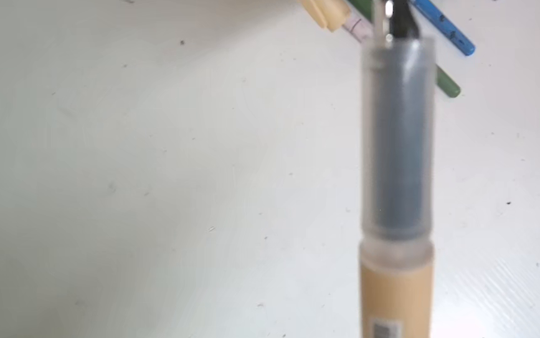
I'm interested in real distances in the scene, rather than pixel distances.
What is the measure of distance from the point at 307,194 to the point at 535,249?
0.18m

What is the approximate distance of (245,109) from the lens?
0.28m

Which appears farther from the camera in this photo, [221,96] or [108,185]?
[221,96]

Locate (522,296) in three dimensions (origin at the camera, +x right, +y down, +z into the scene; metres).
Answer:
(0.176, 0.086, 0.263)

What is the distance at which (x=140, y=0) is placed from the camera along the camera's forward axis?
29.5 cm

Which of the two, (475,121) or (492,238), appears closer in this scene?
(492,238)

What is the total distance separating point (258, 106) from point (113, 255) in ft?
0.36

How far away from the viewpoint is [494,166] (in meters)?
0.29

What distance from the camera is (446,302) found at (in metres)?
0.26

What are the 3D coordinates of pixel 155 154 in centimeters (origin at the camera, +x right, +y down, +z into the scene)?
(-5.9, -0.9, 26.4)

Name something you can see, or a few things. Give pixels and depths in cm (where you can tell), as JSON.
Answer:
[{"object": "tan pen", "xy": [396, 307]}, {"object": "white table", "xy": [56, 157], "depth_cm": 25.8}]

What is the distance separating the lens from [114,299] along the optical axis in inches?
9.39

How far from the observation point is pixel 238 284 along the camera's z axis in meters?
0.25

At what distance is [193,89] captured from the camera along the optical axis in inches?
11.03

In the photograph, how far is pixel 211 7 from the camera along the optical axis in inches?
11.89

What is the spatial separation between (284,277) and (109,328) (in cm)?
8.4

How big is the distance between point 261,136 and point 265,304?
9.4 cm

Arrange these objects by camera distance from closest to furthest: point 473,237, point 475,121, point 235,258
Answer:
point 235,258 < point 473,237 < point 475,121
